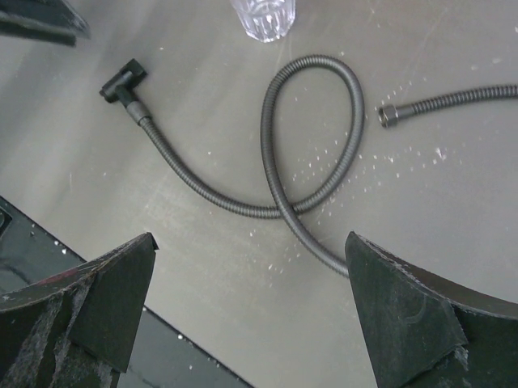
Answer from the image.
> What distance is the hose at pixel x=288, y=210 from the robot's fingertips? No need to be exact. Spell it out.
One hundred ninety-one millimetres.
